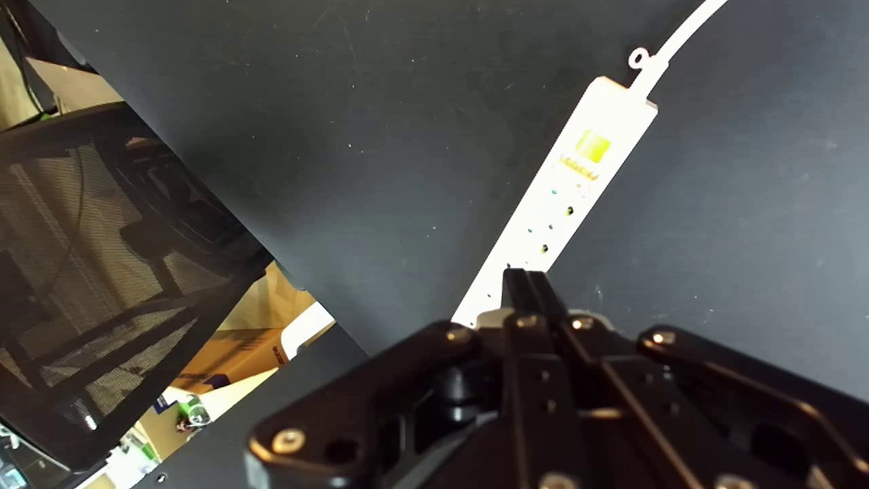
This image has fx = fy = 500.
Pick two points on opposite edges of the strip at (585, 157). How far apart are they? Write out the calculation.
True span ≈ 5.2 cm
Edges: (557, 139), (614, 175)
Span in pixels = √((614 − 557)² + (175 − 139)²) = 67 px
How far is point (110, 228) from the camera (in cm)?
79.2
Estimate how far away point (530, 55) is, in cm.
39.9
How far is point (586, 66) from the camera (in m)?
0.384
